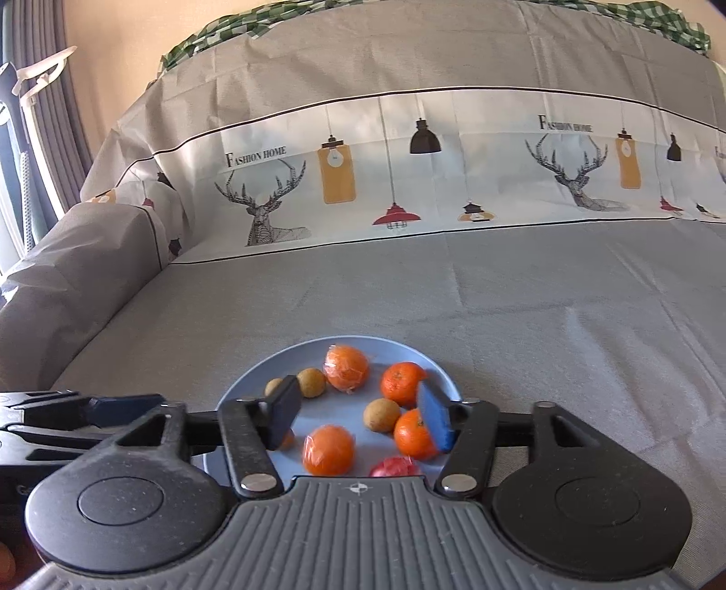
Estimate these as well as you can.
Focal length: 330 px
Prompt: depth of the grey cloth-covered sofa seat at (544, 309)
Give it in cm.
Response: Estimated at 33.0cm.

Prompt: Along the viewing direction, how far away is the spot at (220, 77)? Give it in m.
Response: It's roughly 0.534m from the lens.

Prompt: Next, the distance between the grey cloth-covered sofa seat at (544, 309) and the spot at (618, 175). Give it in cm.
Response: Estimated: 45.8cm.

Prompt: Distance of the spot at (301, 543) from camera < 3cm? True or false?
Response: false

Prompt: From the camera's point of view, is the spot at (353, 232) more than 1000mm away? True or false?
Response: false

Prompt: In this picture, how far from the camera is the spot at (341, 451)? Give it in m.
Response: 0.205m or so.

